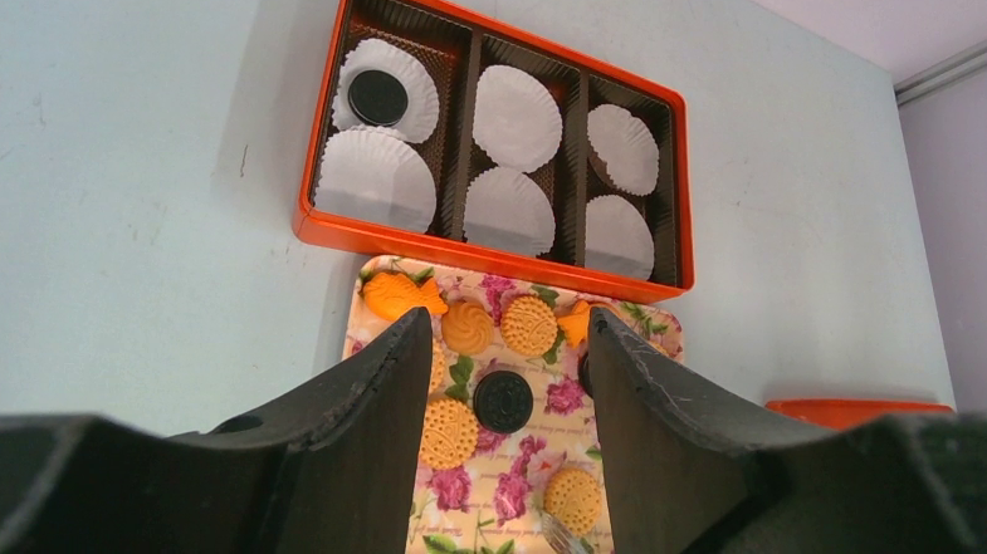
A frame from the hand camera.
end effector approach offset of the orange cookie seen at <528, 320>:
15.2 centimeters.
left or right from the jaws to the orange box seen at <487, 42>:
Left.
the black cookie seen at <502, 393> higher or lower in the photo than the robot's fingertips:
Lower.
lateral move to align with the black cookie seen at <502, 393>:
Left: 0.7 centimeters.
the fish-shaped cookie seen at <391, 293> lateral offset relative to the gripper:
Left: 8.4 centimeters.
